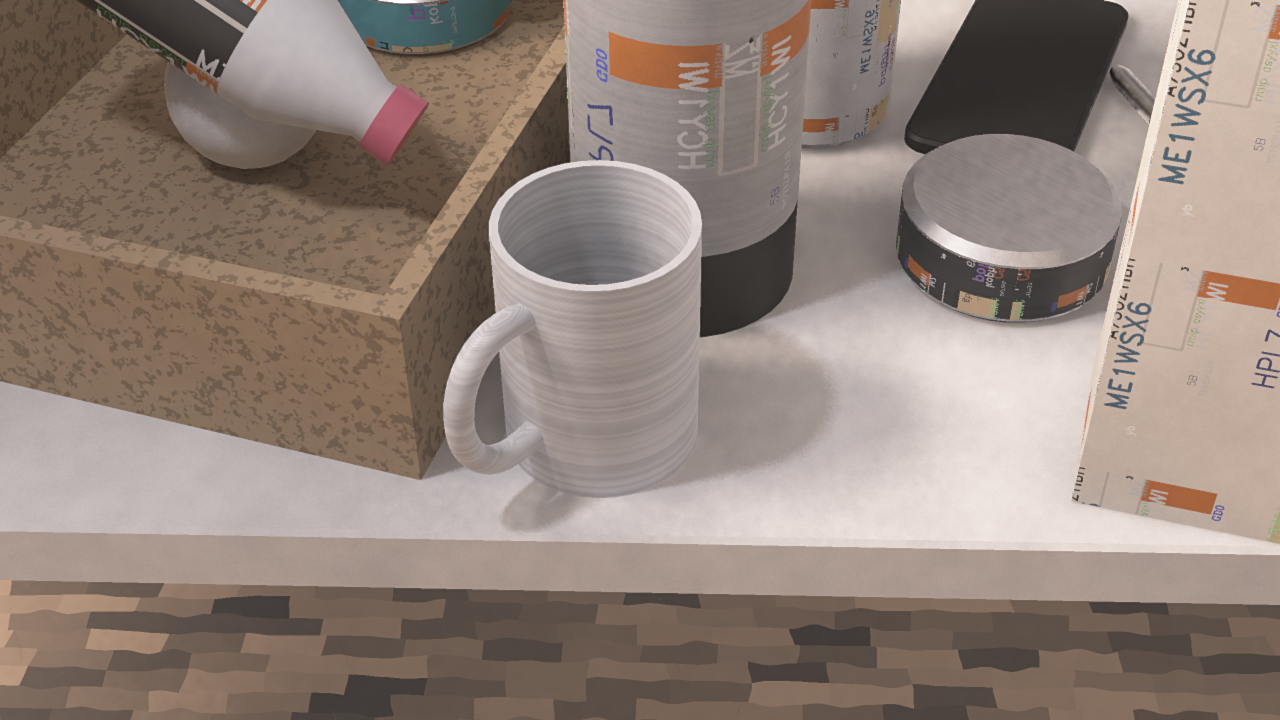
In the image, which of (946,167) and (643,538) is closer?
(643,538)

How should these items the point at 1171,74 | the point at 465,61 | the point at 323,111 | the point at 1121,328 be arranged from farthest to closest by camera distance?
the point at 465,61, the point at 323,111, the point at 1121,328, the point at 1171,74

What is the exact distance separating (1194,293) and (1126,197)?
210mm

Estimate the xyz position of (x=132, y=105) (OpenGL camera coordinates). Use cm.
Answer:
(-23.0, 11.5, -77.5)

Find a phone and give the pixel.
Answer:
(1020, 72)

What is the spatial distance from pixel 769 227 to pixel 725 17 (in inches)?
3.90

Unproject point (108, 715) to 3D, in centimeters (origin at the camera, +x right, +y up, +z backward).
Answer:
(-49.1, -32.9, -158.2)

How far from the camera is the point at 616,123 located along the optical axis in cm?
60.1

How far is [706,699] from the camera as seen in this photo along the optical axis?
1.59 meters

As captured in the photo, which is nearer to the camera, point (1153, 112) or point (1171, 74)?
point (1171, 74)

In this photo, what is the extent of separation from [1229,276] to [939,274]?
0.16 meters

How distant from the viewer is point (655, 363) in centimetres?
56.2

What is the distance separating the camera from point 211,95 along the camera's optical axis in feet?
2.27

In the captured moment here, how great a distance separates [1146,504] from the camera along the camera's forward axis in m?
0.58

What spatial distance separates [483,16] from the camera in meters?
0.80

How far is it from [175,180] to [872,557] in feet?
1.14

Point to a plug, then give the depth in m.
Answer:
(1133, 91), 0.767 m

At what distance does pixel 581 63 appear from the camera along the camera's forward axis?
60.0 centimetres

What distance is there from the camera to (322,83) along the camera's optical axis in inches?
25.56
